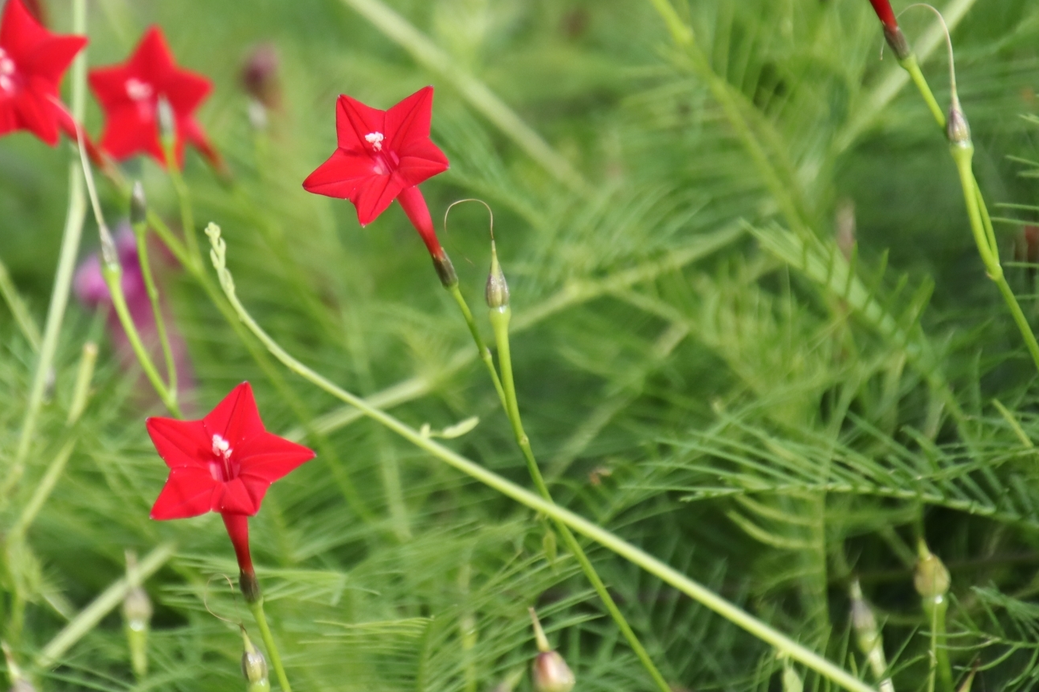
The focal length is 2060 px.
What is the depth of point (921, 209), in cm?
33.2
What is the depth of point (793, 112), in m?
0.322
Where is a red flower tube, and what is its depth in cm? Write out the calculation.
Location: (223, 471)
Edges: (217, 404), (249, 602)
Size in the image = sqrt((249 - 217)**2 + (602 - 404)**2) = 201 px
True size ~ 2.4 cm
Depth = focal length * true size / size in the image = 2060 * 2.4 / 201 = 24.6 cm
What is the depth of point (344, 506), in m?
0.314
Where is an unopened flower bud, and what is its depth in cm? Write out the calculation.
Location: (136, 620)
Edges: (130, 552), (141, 678)
Size in the image = sqrt((141 - 130)**2 + (678 - 552)**2) = 126 px
True size ~ 1.7 cm
Depth = focal length * true size / size in the image = 2060 * 1.7 / 126 = 27.8 cm
